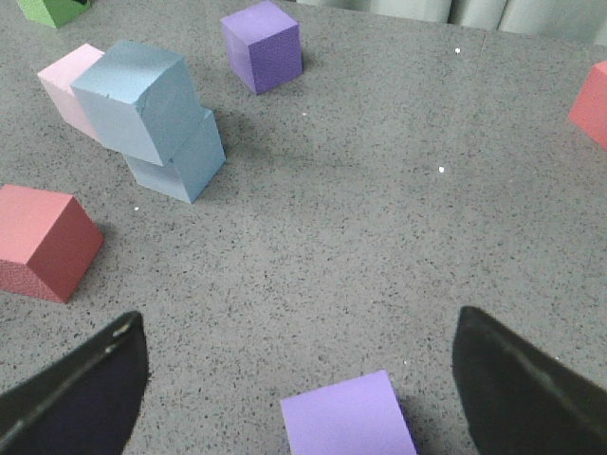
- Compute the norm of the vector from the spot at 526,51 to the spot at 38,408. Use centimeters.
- 57.2 cm
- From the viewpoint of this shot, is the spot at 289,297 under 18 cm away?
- no
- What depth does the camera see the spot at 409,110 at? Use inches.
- 18.7 in
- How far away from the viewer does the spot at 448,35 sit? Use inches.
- 21.5 in
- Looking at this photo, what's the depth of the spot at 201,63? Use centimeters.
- 54.3 cm
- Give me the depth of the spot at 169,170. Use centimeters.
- 38.8 cm
